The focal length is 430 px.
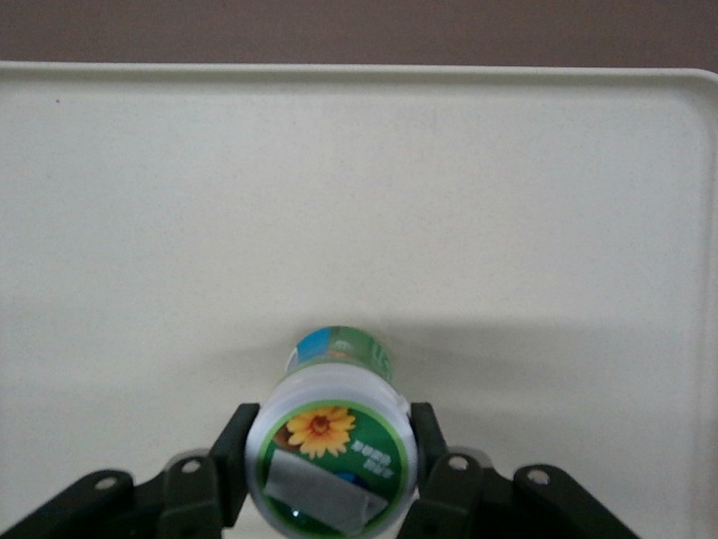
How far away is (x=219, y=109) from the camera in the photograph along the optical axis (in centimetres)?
20.7

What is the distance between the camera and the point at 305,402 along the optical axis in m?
0.128

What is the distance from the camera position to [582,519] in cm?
8.4

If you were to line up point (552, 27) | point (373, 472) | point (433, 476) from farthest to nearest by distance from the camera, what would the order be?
point (552, 27), point (373, 472), point (433, 476)

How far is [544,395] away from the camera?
21.5 centimetres

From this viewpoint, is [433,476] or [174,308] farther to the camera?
[174,308]

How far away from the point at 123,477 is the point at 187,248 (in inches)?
5.02

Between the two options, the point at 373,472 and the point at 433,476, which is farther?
the point at 373,472

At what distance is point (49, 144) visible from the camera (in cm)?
20.8

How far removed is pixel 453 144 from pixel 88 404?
223 millimetres

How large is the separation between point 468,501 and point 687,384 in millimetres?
190

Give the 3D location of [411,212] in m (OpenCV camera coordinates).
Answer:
(0.023, -0.028, 0.210)

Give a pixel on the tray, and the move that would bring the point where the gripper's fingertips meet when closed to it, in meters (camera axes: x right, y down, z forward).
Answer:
(338, 191), offset (-0.003, -0.091, 0.055)

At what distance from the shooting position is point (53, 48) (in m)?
0.206

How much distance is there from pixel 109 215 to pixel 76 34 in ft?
0.287

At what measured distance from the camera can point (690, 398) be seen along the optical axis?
21.5 cm

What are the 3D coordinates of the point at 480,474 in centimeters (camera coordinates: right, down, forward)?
(2.7, 4.8, 10.1)

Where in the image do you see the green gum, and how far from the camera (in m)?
[333, 448], 0.129 m

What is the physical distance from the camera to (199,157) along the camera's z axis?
20.8cm
